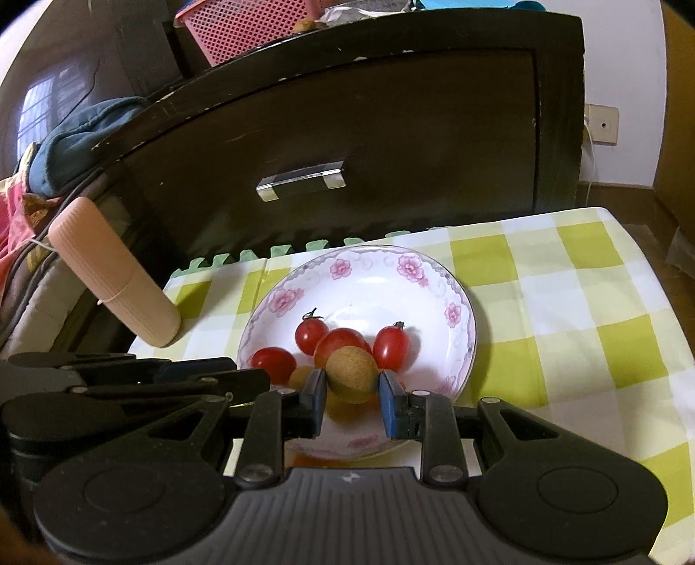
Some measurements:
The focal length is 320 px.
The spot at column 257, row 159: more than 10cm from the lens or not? yes
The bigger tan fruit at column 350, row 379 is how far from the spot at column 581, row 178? 75.6cm
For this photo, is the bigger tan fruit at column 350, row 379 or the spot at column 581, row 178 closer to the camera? the bigger tan fruit at column 350, row 379
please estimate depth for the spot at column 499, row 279 25.5cm
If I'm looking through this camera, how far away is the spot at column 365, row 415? 20.9cm
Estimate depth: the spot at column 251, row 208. 33.8cm
